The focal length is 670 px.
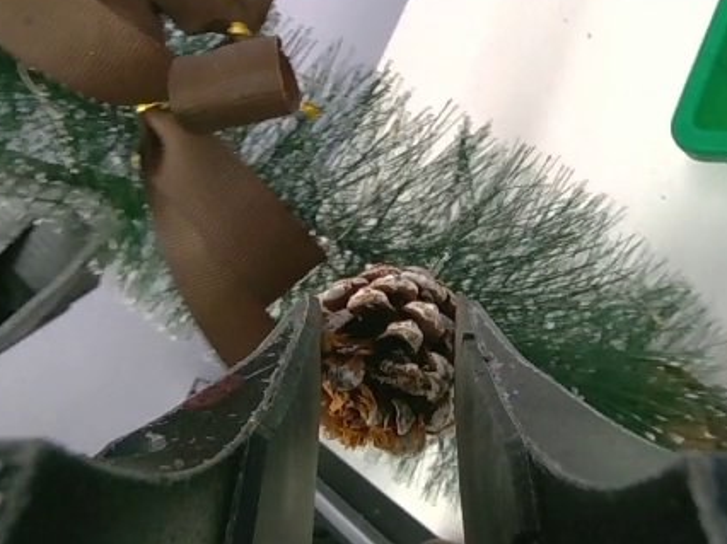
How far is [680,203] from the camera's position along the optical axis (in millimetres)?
359

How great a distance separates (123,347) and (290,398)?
638mm

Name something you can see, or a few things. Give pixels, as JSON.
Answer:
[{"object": "pine cone", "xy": [386, 372]}]

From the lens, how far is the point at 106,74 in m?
0.142

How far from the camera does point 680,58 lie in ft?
1.292

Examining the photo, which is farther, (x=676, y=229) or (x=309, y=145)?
(x=676, y=229)

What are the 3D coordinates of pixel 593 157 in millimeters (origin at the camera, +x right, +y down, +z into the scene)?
(149, -74, 420)

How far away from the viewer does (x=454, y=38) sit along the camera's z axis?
59.9 centimetres

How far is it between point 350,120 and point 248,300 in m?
0.077

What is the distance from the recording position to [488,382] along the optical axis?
96 millimetres

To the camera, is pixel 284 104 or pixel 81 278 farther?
pixel 81 278

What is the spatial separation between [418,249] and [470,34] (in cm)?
43.1

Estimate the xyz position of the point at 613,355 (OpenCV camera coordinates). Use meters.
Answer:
(0.088, 0.029, 0.232)

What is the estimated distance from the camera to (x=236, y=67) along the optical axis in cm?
14.1

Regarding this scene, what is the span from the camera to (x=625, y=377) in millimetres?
235

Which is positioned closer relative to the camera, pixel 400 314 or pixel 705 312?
pixel 400 314

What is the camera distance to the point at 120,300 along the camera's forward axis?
2.201 feet

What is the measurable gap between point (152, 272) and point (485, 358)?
13.8cm
